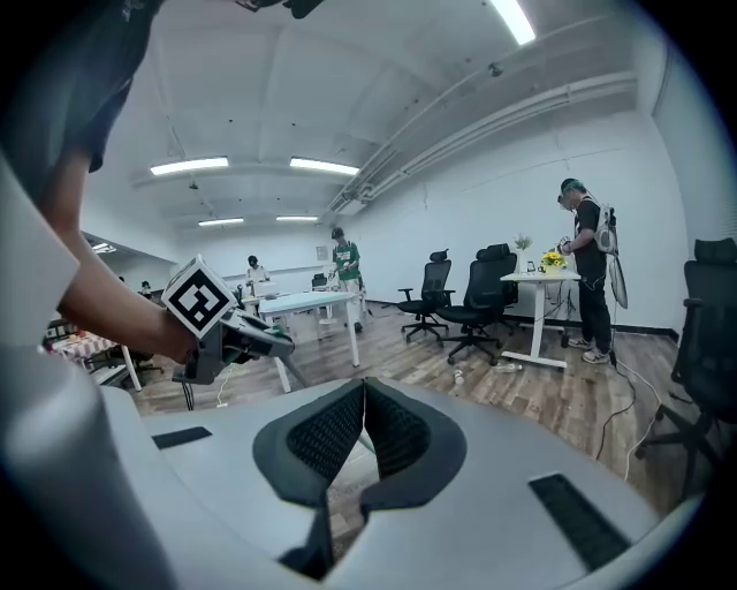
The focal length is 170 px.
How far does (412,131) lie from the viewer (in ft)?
7.753

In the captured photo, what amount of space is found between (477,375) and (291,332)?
2.987 metres

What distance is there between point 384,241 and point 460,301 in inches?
95.84

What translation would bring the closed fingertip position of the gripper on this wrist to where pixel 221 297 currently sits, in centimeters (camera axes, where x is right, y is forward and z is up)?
(-16.1, 6.1, 4.6)

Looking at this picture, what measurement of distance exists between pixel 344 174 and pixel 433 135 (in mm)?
2097

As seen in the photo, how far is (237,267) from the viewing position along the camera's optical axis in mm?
4606

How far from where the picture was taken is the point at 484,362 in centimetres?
134.3

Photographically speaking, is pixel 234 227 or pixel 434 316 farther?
pixel 234 227

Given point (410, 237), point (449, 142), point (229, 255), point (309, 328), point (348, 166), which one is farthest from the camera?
point (229, 255)

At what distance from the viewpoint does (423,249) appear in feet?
11.076

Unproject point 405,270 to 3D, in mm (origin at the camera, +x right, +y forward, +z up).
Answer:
(886, 3861, 491)

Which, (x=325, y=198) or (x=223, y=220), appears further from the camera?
(x=325, y=198)

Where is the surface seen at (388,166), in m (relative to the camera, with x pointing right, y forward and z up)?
(0.489, 3.381, 2.804)

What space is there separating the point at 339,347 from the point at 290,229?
4822mm

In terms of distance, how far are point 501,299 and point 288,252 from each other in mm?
5770

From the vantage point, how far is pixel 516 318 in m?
2.039

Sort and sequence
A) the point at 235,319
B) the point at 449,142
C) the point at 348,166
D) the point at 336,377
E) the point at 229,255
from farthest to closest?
the point at 229,255, the point at 348,166, the point at 449,142, the point at 336,377, the point at 235,319

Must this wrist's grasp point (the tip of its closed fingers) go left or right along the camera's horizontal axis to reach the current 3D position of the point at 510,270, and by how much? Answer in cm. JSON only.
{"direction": "right", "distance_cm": 148.8}

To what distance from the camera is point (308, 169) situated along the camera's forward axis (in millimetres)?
3230

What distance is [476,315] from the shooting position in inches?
53.02

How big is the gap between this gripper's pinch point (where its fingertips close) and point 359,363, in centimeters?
176.4

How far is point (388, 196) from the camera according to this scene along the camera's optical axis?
398.6 centimetres

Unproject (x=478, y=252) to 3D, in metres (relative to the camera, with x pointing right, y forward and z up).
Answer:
(1.310, 1.812, 0.457)

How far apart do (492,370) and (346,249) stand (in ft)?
8.039

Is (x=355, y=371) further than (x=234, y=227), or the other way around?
(x=234, y=227)

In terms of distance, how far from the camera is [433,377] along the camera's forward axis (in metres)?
1.311

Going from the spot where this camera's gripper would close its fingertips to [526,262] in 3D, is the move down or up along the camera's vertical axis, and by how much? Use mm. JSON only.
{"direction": "up", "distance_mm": 317}
